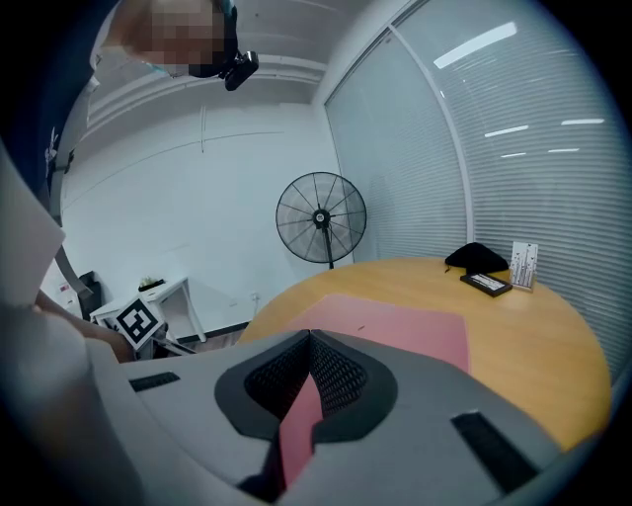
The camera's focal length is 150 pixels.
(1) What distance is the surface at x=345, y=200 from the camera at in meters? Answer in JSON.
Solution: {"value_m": 1.07}
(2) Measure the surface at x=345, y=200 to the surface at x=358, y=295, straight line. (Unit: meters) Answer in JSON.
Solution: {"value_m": 0.83}
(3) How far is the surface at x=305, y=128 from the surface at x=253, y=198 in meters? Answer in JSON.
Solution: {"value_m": 0.89}
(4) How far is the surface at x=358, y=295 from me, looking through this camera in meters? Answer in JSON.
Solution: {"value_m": 0.45}
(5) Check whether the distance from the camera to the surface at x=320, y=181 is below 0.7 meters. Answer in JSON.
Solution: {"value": false}
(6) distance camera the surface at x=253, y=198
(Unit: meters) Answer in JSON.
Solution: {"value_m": 1.21}
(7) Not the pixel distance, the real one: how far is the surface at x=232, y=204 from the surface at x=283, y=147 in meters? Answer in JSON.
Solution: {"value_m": 0.71}
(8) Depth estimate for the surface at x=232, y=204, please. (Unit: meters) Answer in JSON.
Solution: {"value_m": 1.16}
